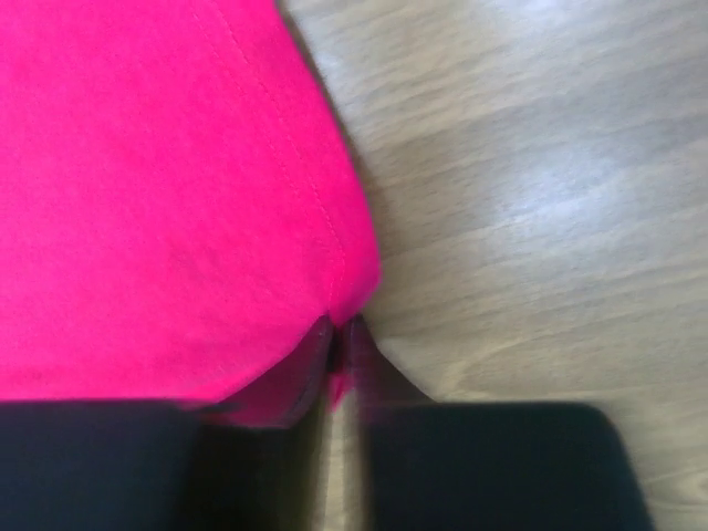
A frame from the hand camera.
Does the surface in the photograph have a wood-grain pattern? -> Yes, it does.
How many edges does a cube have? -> Twelve edges
What is the depth value of point (363,281) (centimeters)? Number only. -> 14.2
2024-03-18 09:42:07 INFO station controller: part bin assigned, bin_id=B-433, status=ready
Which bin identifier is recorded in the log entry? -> B-433
Can you estimate how far the magenta-red t-shirt at (166,200) is from point (240,33) (centimeters)? Number only. -> 5.6
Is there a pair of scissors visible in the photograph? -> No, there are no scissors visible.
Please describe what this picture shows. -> The picture shows the dark jaws of a gripper at the edge of a bright pink piece of fabric with a stitched hem, which lies on a wood-grain surface.
